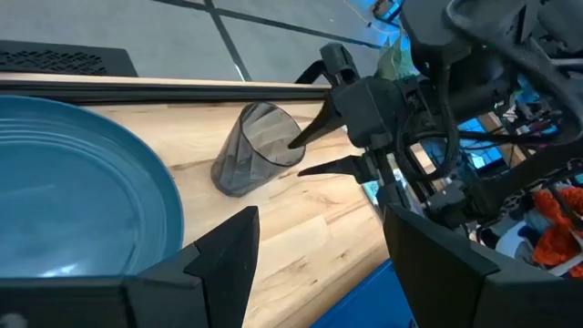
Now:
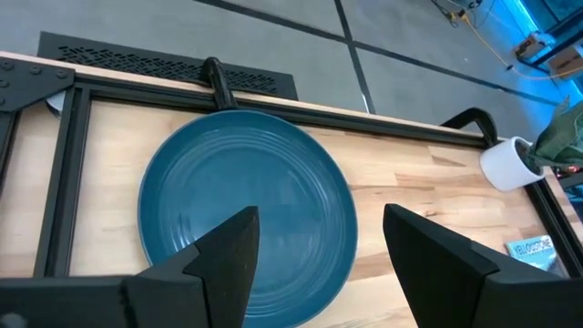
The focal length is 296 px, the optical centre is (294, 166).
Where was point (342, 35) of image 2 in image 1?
[201, 2]
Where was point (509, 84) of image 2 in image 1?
[371, 40]
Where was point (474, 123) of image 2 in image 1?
[322, 76]
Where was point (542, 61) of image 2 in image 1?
[393, 17]
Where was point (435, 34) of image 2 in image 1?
out of view
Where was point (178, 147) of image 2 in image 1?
out of view
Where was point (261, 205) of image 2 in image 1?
[42, 217]
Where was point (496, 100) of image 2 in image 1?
[362, 56]
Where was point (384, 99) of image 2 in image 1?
[258, 66]
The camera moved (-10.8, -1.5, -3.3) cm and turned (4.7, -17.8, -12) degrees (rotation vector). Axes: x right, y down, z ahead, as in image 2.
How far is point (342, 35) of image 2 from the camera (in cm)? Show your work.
In image 1: (201, 2)
Lens distortion: small
Corrected for the turn = (201, 2) rotated by (-4.7, 17.8, 12) degrees = (328, 31)
Parallax in x = 328 - 342 = -14 px
Pixels from centre = 328 - 294 = 34 px
Depth = (focal length * move right - pixels from centre * move ahead) / parallax = (296 * (-10.8) - 34 * (-3.3)) / (-14) = (-3196.8 - (-112.2)) / (-14) = -3084.6 / (-14) = 220.3 cm
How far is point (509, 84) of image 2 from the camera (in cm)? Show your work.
In image 1: (371, 40)
Lens distortion: small
Corrected for the turn = (371, 40) rotated by (-4.7, 17.8, 12) degrees = (504, 82)
Parallax in x = 504 - 509 = -5 px, too small to triangulate
Estimated depth ~ 343.0 cm
